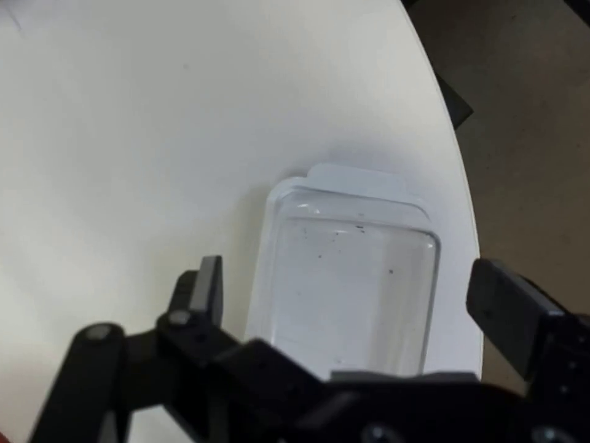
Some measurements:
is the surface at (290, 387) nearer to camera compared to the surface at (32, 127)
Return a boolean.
True

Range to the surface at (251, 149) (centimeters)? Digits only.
29.1

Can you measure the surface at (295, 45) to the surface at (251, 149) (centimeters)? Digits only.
6.9

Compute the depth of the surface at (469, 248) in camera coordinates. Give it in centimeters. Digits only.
28.9

